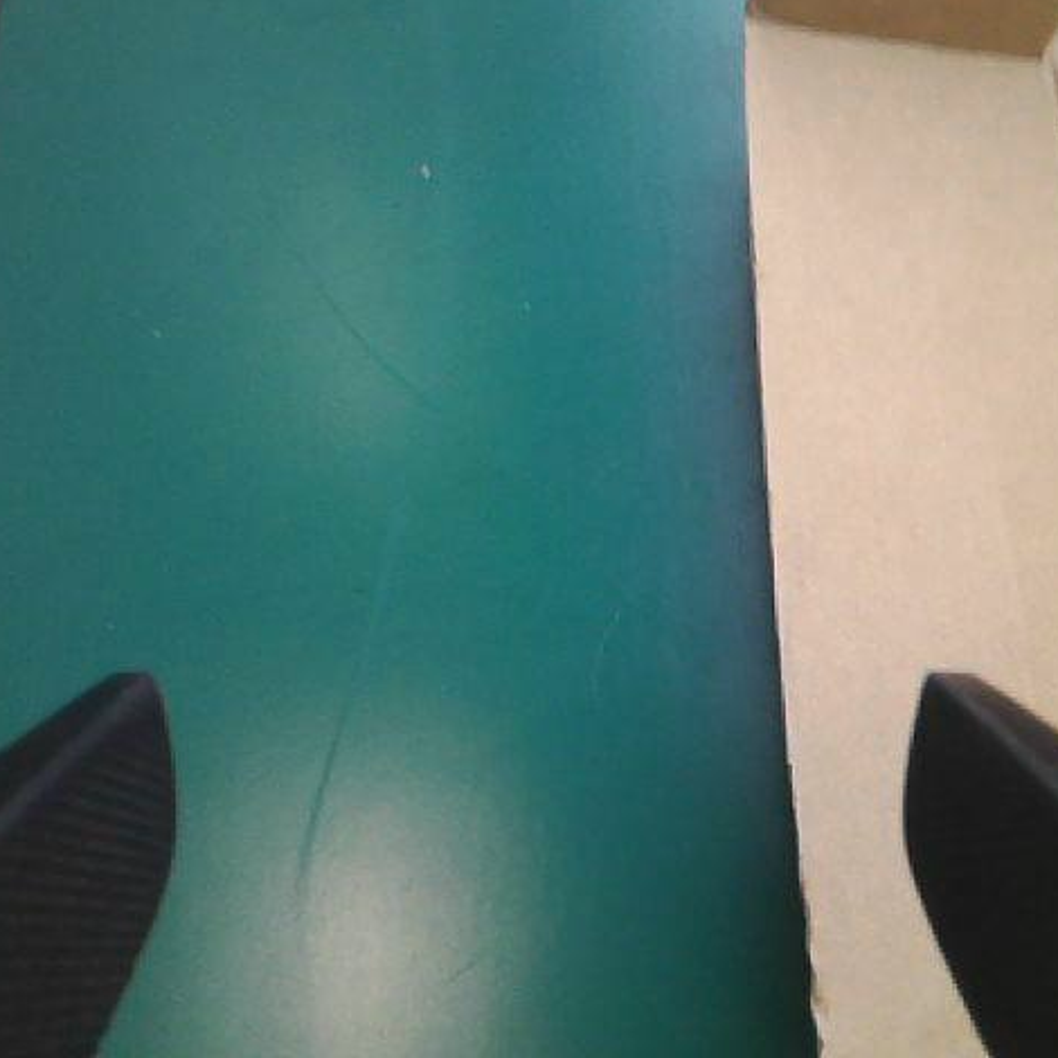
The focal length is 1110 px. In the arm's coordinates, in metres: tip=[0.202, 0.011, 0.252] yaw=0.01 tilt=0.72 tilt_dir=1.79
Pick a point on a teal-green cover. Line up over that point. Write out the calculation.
Teal-green cover: at (341, 406)
Going straight down, the gripper lands at: (678, 811)
Error right in the image ~ -0.101 m
Error up in the image ~ 0.129 m
Image right, in the arm's axes = (cos(yaw), sin(yaw)) = (cos(0.01), sin(0.01)) = (1.000, 0.010)
Image up, in the arm's axes = (-sin(yaw), cos(yaw)) = (-0.010, 1.000)
Move = error right * image right + error up * image up = -0.101 * (1.000, 0.010) + 0.129 * (-0.010, 1.000) = (-0.102, 0.128) m
Target = tip + move = (0.202, 0.011) + (-0.102, 0.128) = (0.100, 0.139) m
Distance to move = sqrt((-0.102)**2 + 0.128**2) = 0.164 m
Already lined up (within 0.02 m)? 0.164 >= 0.02, so no
